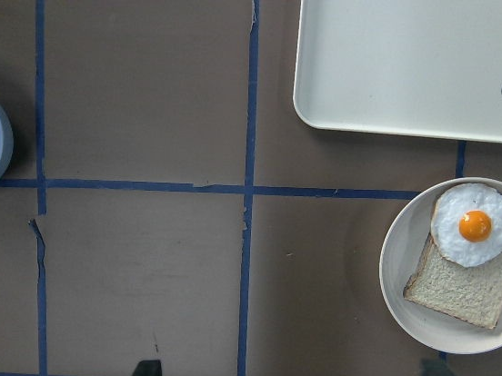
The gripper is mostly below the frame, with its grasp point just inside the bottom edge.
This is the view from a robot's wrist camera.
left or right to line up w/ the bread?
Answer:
Right
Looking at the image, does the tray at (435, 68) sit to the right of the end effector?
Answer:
Yes
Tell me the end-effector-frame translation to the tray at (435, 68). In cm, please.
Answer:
Right: 18.7 cm, up: 19.0 cm, forward: 33.6 cm
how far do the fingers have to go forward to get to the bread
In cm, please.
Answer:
31.2 cm
